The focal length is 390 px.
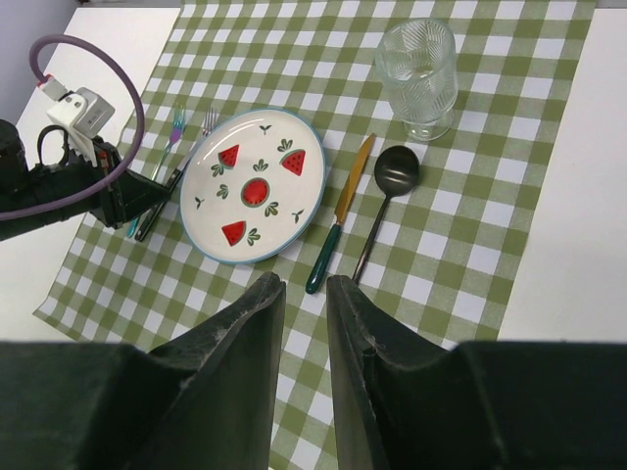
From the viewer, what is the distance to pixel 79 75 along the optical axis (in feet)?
2.358

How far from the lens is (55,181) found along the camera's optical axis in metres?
0.402

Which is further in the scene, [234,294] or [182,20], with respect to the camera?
[182,20]

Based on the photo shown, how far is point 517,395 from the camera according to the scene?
0.030 metres

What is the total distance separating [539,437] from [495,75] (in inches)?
18.30

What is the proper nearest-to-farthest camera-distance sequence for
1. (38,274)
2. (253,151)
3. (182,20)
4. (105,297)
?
(253,151), (105,297), (38,274), (182,20)

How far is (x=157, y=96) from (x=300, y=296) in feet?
1.370

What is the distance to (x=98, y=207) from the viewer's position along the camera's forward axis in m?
0.447

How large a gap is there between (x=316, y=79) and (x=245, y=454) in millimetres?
492

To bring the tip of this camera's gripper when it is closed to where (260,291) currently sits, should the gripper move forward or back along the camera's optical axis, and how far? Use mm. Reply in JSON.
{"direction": "back", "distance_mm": 34}

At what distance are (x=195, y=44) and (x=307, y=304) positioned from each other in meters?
0.465

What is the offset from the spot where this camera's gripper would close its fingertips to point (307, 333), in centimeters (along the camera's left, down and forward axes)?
(0.2, 9.0, 26.3)

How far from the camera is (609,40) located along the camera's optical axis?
380mm

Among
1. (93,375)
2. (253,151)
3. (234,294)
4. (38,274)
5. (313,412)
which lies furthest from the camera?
(38,274)

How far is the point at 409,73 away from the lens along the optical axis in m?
0.374

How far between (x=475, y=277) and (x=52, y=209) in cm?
42.8

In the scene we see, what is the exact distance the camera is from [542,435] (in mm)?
29

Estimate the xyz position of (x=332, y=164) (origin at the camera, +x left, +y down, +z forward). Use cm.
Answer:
(-2.6, -8.0, 45.8)

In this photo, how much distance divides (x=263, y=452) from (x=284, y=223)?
366 mm

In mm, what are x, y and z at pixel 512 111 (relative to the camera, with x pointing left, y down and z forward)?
(-210, -126, 396)

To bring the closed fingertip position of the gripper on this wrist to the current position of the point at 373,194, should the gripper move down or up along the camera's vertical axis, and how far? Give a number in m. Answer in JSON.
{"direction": "up", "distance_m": 0.060}

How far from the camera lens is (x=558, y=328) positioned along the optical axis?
0.330 metres

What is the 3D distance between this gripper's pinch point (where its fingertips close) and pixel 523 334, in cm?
27.9

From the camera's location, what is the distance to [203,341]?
0.079 m

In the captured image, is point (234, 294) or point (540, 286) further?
point (234, 294)

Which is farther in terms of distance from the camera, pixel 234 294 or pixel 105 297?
pixel 105 297

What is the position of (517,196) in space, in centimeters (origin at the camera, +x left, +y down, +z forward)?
(-20.1, -3.5, 37.2)
